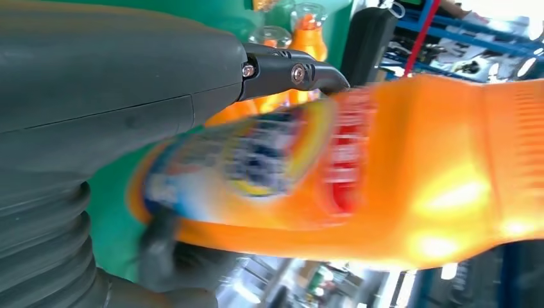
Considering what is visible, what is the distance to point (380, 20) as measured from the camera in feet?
2.296
